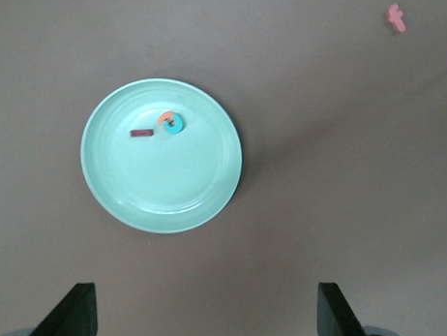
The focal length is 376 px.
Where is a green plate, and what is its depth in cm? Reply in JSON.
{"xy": [161, 188], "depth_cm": 49.1}
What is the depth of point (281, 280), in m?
0.532
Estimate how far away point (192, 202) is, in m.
0.494
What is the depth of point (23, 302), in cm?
53.4
